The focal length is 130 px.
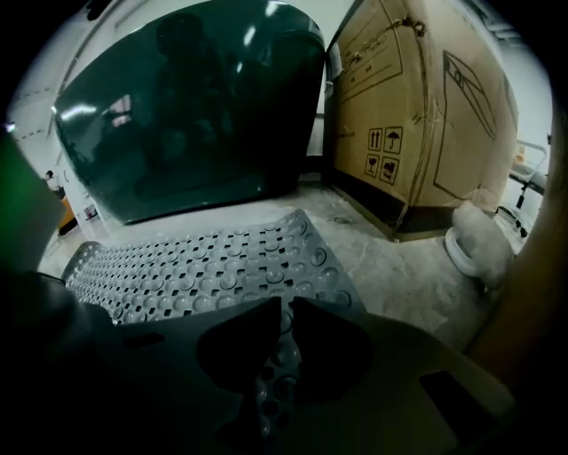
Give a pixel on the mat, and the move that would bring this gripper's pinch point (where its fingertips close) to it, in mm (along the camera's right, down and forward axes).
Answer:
(204,263), offset (-106, -8, 61)

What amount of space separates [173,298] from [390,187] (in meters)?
0.356

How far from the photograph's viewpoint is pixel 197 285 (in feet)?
0.456

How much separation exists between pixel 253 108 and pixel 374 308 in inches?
15.17

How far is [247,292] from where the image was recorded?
13.8 cm

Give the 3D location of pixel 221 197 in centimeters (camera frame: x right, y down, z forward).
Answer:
(-17.6, -9.2, 34.0)

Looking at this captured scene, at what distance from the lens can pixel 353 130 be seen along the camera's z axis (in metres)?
0.257

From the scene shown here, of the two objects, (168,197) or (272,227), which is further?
(168,197)

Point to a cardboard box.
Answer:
(425, 116)

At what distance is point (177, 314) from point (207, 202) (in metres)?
0.306

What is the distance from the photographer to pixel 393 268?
152 millimetres

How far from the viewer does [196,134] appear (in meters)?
0.217

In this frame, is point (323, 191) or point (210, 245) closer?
point (210, 245)

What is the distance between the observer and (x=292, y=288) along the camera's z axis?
134 mm

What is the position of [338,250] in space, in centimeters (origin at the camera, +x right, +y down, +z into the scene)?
(8.0, 2.8, 19.4)

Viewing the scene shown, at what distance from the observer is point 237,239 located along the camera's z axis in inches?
8.19

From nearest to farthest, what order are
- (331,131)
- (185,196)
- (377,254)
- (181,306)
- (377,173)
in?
(181,306) → (377,254) → (377,173) → (185,196) → (331,131)

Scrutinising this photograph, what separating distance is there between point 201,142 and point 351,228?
14.11 inches

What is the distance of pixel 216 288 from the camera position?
0.138 m
